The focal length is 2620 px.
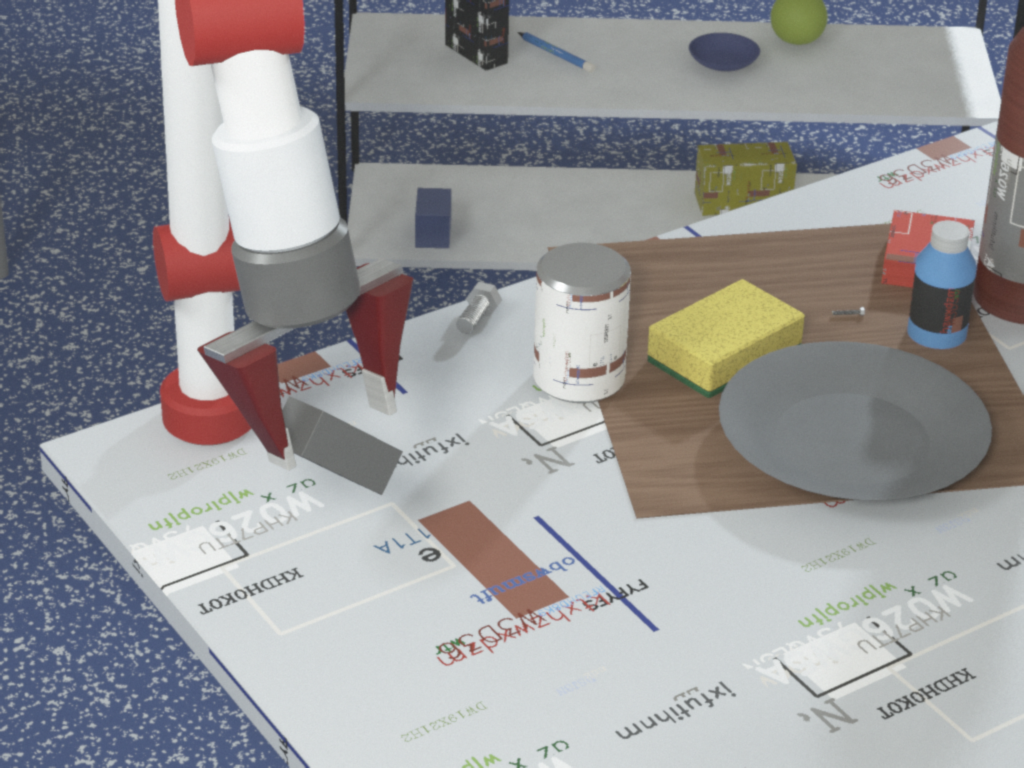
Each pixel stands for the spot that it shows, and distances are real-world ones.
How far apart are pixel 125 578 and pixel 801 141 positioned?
1377 mm

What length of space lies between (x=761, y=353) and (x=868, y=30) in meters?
1.646

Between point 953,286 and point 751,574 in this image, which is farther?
point 953,286

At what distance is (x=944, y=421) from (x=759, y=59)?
5.249ft

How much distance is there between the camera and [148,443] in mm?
2038

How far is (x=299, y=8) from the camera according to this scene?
1447 mm

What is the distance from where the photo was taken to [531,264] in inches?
142.16

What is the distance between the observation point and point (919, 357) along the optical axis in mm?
2112

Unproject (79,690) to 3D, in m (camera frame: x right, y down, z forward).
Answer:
(-0.477, 0.338, 2.890)

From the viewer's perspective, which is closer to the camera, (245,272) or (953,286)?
(245,272)

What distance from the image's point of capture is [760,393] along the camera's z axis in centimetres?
208.4

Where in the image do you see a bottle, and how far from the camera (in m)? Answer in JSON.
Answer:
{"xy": [943, 288], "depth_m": 2.132}

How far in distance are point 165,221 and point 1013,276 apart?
69.97 inches

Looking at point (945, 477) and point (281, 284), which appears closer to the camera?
point (281, 284)

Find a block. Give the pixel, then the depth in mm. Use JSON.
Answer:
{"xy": [339, 446], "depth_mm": 1573}

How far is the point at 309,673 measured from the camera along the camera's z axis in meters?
1.822

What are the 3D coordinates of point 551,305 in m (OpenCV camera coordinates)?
(0.031, -0.061, 2.045)

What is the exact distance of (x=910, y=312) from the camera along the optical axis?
2.172m

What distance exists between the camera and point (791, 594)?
1903 mm
